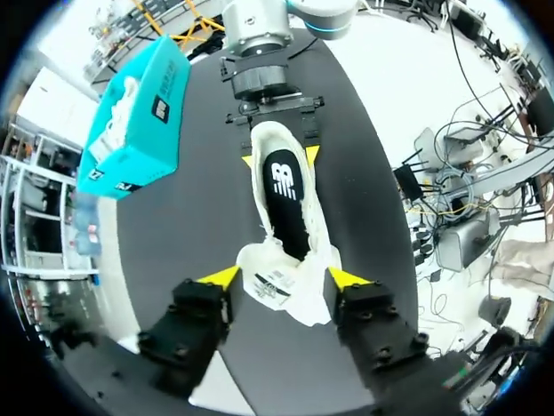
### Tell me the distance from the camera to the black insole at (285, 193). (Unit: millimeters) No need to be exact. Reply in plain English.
Relative to the camera, the black insole at (285, 193) sits at a depth of 274 millimetres.

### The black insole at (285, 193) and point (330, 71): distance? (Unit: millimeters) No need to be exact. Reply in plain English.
A string stretched from the black insole at (285, 193) to point (330, 71) would measure 307 millimetres.

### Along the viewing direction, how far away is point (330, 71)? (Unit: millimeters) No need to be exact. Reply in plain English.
The camera is separated from point (330, 71) by 325 millimetres.

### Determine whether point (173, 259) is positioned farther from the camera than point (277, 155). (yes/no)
yes

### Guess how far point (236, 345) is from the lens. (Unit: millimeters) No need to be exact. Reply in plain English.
From where the picture was taken, point (236, 345) is about 295 millimetres away.

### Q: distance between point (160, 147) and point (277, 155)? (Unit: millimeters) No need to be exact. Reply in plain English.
A straight line from point (160, 147) to point (277, 155) would be 244 millimetres long.

